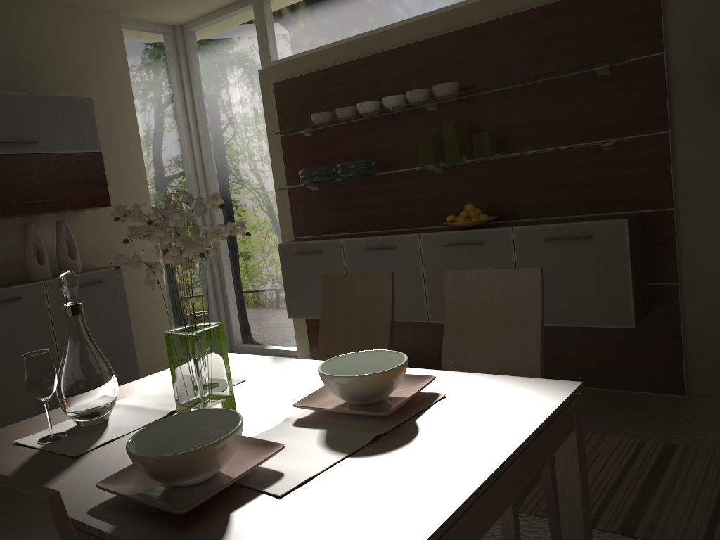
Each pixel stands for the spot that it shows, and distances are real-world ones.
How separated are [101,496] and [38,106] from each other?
3627 millimetres

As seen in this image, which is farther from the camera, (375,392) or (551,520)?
(551,520)

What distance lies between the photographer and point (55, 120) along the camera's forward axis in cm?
421

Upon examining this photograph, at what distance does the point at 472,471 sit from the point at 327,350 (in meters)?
1.40

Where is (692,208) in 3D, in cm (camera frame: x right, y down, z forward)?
(176, -33, 331)

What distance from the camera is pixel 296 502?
44.7 inches

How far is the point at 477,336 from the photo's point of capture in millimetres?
2151

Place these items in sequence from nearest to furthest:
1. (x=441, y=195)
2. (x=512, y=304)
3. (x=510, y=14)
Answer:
(x=512, y=304)
(x=510, y=14)
(x=441, y=195)

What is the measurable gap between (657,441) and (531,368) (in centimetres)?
133

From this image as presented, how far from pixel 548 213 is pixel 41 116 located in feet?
11.0

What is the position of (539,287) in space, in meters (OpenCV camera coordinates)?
(0.59, 0.06, 2.05)

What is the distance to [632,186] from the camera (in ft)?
11.2

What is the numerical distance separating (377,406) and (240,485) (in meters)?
0.43

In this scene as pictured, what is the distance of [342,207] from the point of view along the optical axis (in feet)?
15.2

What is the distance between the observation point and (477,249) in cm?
367

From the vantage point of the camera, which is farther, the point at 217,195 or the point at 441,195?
the point at 441,195

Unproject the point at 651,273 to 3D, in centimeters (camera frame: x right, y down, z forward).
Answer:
(161, 2, 345)

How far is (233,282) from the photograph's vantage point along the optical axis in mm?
5752

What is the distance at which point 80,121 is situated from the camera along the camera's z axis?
14.3 feet

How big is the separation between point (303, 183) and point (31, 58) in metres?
2.12

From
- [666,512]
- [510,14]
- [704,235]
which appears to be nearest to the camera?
[666,512]

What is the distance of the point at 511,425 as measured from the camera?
4.47 feet

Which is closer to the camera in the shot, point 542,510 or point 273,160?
point 542,510
